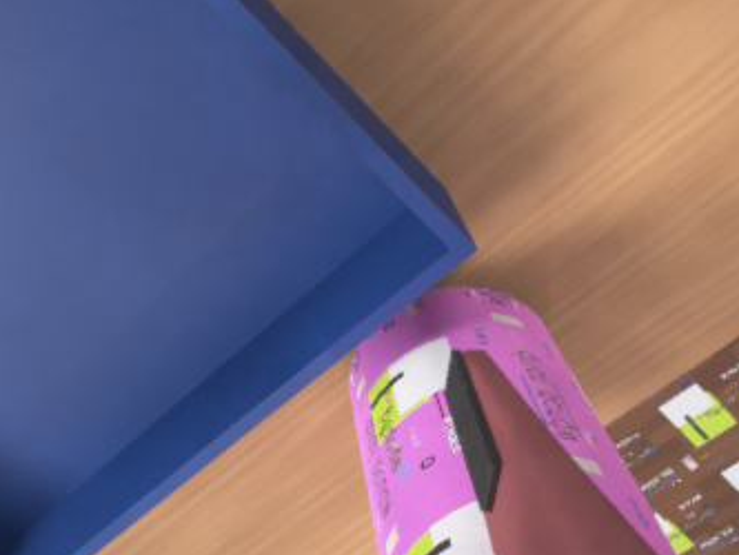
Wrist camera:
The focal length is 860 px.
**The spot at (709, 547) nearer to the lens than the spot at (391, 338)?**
nope

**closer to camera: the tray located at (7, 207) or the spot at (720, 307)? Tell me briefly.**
Should be the tray located at (7, 207).

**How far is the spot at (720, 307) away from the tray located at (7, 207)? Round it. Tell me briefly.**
About 18 centimeters apart.

